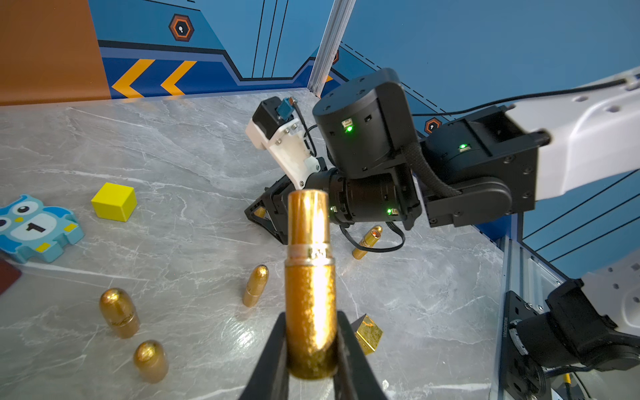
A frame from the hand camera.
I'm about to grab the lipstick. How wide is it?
0.7 inches
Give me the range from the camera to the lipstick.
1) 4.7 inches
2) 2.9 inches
2
